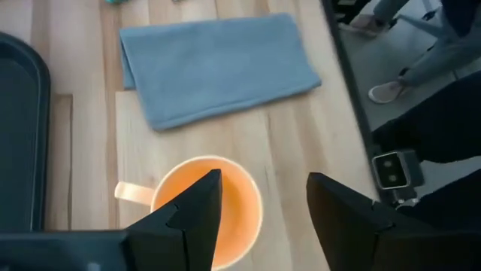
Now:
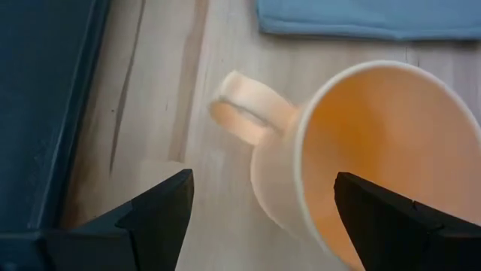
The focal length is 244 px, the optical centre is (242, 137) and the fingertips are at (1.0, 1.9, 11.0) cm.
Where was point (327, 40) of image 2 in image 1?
[203, 119]
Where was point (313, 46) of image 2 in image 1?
[195, 126]
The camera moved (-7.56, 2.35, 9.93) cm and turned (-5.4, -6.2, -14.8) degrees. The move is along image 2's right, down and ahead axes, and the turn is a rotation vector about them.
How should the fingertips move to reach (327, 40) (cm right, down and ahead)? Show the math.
In image 1: (203, 119)
Lens distortion: small
With the camera's turn undone = (203, 119) rotated by (5.4, 6.2, 14.8) degrees = (238, 90)
Shift in x = 238 − 327 = -89 px
Pixels from centre = 238 − 242 = -4 px
Depth = (focal length × move right − pixels from centre × move ahead) / shift = (244 × (-7.56) − (-4) × 9.93) / (-89) = (-1844.64 − (-39.72)) / (-89) = -1804.92 / (-89) = 20.3 cm
Right of the camera = (x − centre x) × depth / focal length = (327 − 242) × 20.3 / 244 = 7.1 cm
Down from the camera = (y − centre y) × depth / focal length = (40 − 137) × 20.3 / 244 = -8.1 cm
Offset = (right, down, depth) − fingertips = (7.1, -8.1, 20.3) − (1.0, 1.9, 11.0) = (6.1, -10.0, 9.3) cm
Is that point where the fingertips would close? no
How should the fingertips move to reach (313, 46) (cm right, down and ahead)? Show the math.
In image 1: (195, 126)
Lens distortion: small
With the camera's turn undone = (195, 126) rotated by (5.4, 6.2, 14.8) degrees = (229, 95)
Shift in x = 229 − 313 = -84 px
Pixels from centre = 229 − 242 = -13 px
Depth = (focal length × move right − pixels from centre × move ahead) / shift = (244 × (-7.56) − (-13) × 9.93) / (-84) = (-1844.64 − (-129.09)) / (-84) = -1715.55 / (-84) = 20.4 cm
Right of the camera = (x − centre x) × depth / focal length = (313 − 242) × 20.4 / 244 = 5.9 cm
Down from the camera = (y − centre y) × depth / focal length = (46 − 137) × 20.4 / 244 = -7.6 cm
Offset = (right, down, depth) − fingertips = (5.9, -7.6, 20.4) − (1.0, 1.9, 11.0) = (4.9, -9.5, 9.4) cm
Is that point where the fingertips would close? no
